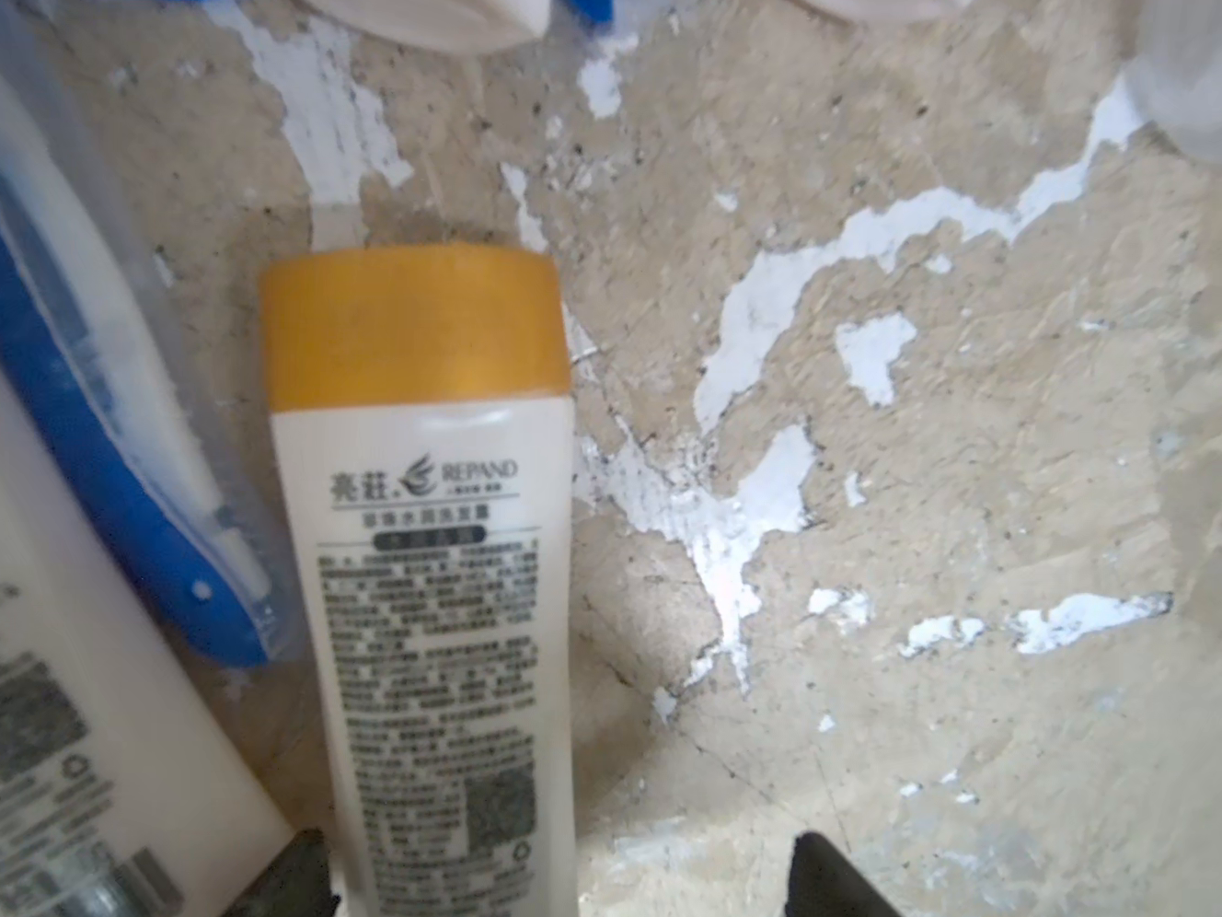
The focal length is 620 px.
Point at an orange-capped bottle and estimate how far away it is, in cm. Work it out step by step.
Pixel: (436, 597)
Opposite edges: (319, 676), (568, 651)
Size in pixels = sqrt((568 - 319)^2 + (676 - 651)^2) = 250 px
Physical size ≈ 3.5 cm
Distance = focal length * physical size / size in pixels = 620 * 3.5 / 250 = 8.7 cm
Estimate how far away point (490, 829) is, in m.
0.089
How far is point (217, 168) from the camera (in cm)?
9.2
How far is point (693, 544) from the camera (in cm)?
11.6
